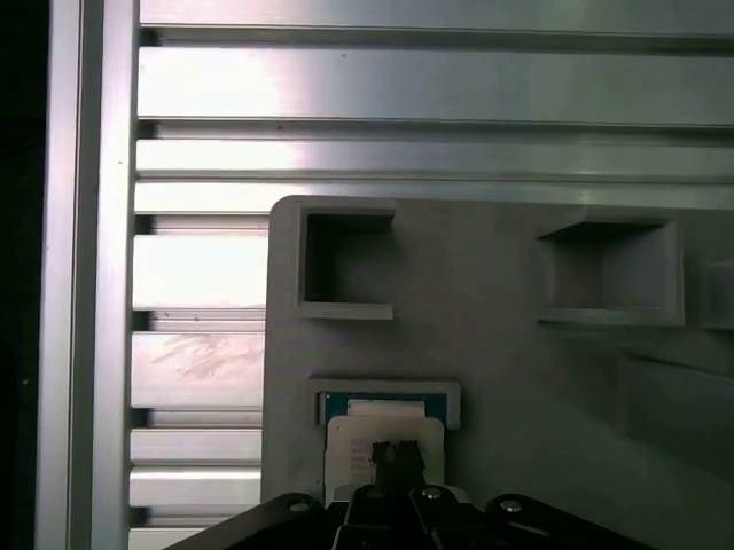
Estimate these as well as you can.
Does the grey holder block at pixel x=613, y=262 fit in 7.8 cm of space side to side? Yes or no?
Yes.
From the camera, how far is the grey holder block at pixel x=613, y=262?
174 mm, roughly.
